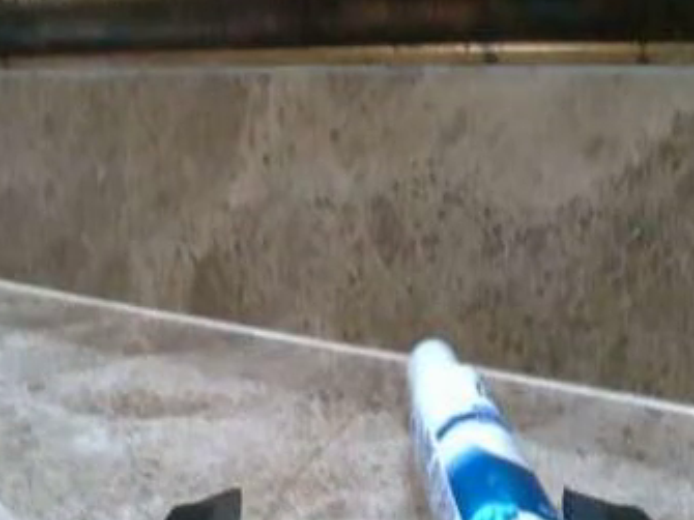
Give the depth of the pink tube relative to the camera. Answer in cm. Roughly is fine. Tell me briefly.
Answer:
I don't see any pink tube in this image.
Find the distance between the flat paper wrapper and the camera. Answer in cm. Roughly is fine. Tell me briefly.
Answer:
I can't see the flat paper wrapper here.
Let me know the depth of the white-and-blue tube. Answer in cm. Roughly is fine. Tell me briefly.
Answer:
Looks like 23 centimetres.
